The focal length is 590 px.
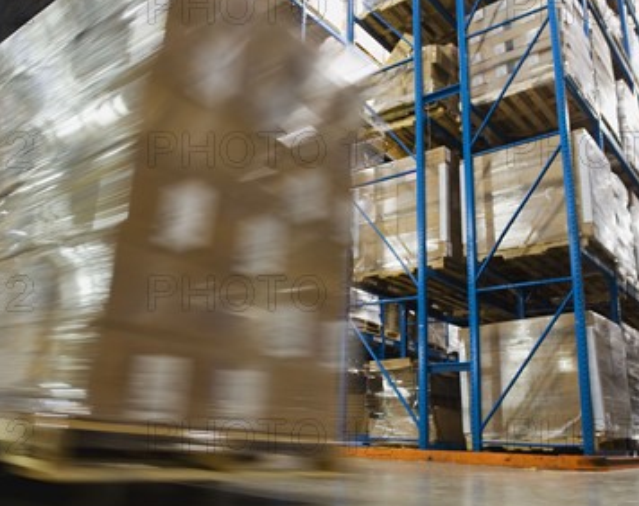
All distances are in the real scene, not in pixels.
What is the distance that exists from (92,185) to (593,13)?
5871 mm

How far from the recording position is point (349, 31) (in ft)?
20.3

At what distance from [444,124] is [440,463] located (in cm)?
315

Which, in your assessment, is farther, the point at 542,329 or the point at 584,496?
the point at 542,329

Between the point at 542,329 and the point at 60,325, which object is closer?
the point at 60,325

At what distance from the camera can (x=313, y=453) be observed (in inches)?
70.9

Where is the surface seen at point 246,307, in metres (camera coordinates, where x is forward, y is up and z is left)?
(1.70, -0.16, 0.21)

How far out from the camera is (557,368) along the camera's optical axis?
4187 millimetres

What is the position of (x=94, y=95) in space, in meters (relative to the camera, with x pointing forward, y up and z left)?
(1.56, 0.41, 0.59)

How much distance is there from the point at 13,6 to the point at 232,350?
1.78m

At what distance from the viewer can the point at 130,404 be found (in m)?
1.35

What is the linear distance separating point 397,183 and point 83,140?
3898 mm

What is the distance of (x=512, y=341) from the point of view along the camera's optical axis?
4387 millimetres

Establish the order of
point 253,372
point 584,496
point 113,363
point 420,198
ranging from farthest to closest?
1. point 420,198
2. point 584,496
3. point 253,372
4. point 113,363

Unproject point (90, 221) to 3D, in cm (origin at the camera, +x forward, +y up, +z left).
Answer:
(140, 7, 54)

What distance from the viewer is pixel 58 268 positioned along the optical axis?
1.44 meters

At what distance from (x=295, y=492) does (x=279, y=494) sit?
0.09m

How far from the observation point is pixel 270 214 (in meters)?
1.84

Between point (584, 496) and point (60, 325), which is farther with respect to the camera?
point (584, 496)

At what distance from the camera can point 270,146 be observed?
187 centimetres

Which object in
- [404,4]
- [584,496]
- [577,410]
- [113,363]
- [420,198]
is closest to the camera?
[113,363]

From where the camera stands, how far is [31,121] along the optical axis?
1.74 metres

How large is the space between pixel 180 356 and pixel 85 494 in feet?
1.82
